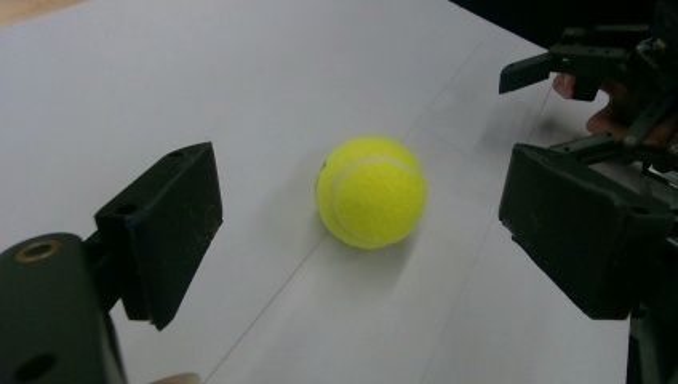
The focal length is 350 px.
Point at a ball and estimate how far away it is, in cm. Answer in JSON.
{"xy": [371, 192], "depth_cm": 18.0}
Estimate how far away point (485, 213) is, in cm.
26.7
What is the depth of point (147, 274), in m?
0.069
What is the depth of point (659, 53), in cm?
24.3
